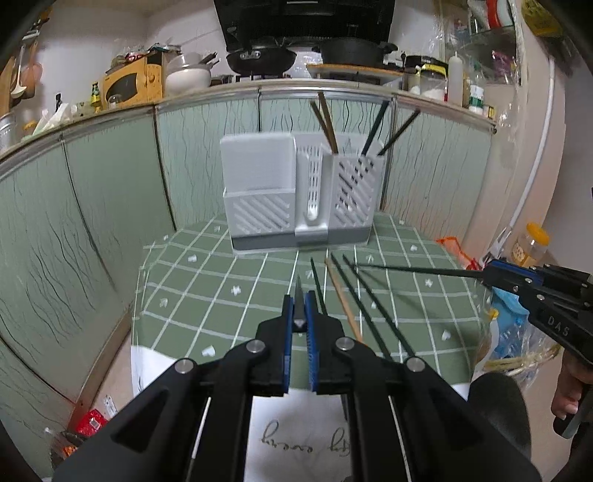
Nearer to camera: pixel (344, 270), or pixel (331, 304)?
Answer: Pixel (331, 304)
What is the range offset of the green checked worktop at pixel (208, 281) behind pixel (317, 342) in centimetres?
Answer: Approx. 23.3 cm
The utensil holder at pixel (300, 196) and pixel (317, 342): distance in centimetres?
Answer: Approx. 27.1 cm
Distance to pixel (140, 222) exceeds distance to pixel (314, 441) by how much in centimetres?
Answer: Approx. 58.5 cm
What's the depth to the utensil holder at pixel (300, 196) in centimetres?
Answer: Approx. 32.8 cm
